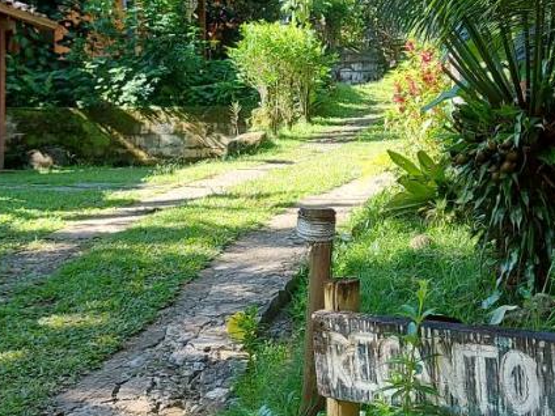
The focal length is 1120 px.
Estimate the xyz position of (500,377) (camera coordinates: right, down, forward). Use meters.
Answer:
(0.51, 0.38, 2.56)

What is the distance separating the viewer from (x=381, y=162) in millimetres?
12547

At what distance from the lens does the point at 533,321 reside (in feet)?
10.3

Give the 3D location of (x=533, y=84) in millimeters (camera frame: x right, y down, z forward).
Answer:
(1355, -655, 5875)

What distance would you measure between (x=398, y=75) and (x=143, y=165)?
480 cm

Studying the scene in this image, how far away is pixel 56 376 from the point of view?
232 inches

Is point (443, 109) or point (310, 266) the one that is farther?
point (443, 109)

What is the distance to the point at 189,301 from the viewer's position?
722 cm

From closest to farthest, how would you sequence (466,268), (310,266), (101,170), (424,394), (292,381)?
1. (424,394)
2. (310,266)
3. (292,381)
4. (466,268)
5. (101,170)

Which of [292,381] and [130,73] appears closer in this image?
[292,381]

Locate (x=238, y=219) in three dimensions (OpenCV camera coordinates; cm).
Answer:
(-33, 9, 982)

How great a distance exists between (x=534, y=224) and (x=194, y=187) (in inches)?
269

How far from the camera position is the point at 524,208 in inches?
228

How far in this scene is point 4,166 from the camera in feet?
52.9

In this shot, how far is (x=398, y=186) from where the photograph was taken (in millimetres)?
9351

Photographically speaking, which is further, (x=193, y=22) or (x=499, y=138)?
(x=193, y=22)

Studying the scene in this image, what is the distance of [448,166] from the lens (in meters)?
6.52

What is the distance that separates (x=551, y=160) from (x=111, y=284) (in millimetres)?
3247

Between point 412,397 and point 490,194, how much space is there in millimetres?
3367

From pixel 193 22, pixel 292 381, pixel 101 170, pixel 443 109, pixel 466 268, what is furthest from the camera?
pixel 193 22

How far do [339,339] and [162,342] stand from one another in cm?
373

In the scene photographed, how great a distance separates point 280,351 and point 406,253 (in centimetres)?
175

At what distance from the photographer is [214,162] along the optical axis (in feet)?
50.0
